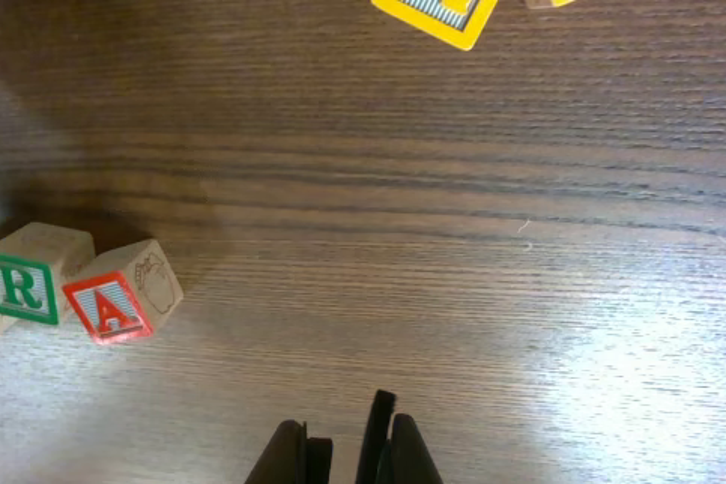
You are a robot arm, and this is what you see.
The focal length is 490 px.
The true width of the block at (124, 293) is 1.6 inches.
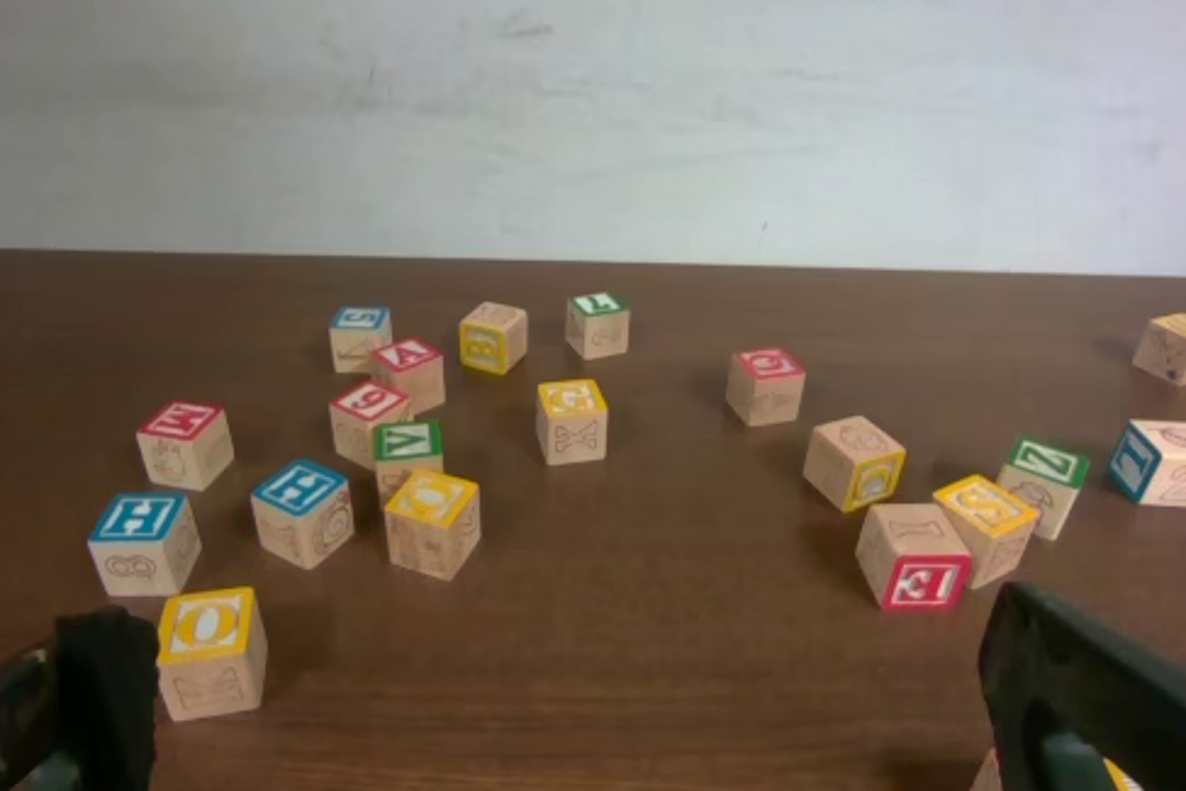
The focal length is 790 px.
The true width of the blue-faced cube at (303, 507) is 1.8 inches.
